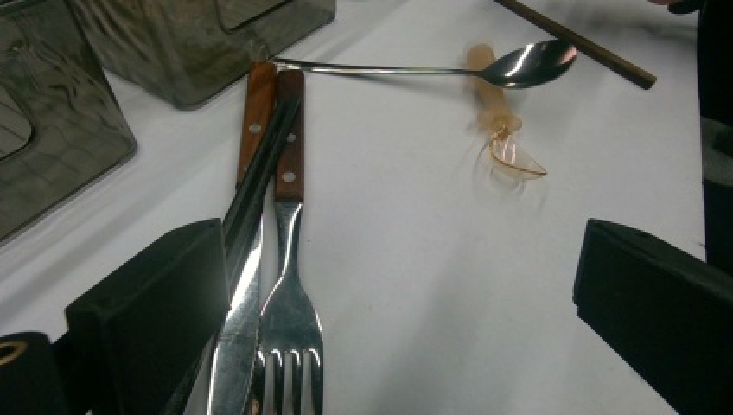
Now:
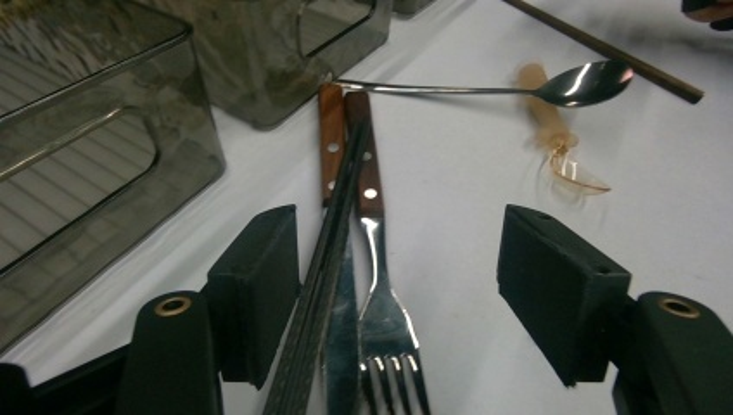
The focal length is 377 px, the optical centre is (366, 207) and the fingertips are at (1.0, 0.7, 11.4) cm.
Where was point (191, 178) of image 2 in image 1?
[93, 160]
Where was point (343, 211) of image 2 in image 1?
[254, 195]
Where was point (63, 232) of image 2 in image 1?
out of view
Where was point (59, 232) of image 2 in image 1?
out of view
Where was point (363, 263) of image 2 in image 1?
[273, 251]
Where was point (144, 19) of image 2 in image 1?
out of view
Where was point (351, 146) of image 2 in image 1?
[273, 126]
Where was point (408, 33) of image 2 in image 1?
[358, 12]
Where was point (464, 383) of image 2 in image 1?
[368, 380]
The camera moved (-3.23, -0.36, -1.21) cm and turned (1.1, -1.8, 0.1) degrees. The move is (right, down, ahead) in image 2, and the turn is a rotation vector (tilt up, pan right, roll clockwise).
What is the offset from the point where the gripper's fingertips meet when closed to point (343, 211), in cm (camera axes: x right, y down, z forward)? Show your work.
Match in image 1: (254, 195)
Lens distortion: small
Without the rotation = (254, 195) rotated by (-1.1, 1.8, -0.1) degrees = (267, 202)
Shift in x = 267 - 343 = -76 px
Pixels from centre = 267 - 366 = -99 px
Depth = (focal length * move right - pixels from centre * move ahead) / shift = (377 * (-3.23) - (-99) * (-1.21)) / (-76) = (-1217.71 - 119.79) / (-76) = -1337.5 / (-76) = 17.6 cm
Right of the camera = (x - centre x) * depth / focal length = (343 - 366) * 17.6 / 377 = -1.1 cm
Down from the camera = (y - centre y) * depth / focal length = (211 - 207) * 17.6 / 377 = 0.2 cm
From the fingertips = (right, down, depth) - fingertips = (-1.1, 0.2, 17.6) - (1.0, 0.7, 11.4) = (-2.1, -0.5, 6.2) cm
Would closing now pinch that exact spot? no
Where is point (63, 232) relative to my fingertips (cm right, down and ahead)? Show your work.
Match in image 1: out of view, so can't triangulate
Estimated depth ≈ 13.5 cm
Right of the camera = (x - centre x) * depth / focal length = (63 - 366) * 13.5 / 377 = -10.9 cm
Down from the camera = (y - centre y) * depth / focal length = (232 - 207) * 13.5 / 377 = 0.9 cm
From the fingertips = (right, down, depth) - fingertips = (-10.9, 0.9, 13.5) - (1.0, 0.7, 11.4) = (-11.9, 0.2, 2.1) cm
Would closing now pinch that exact spot? no
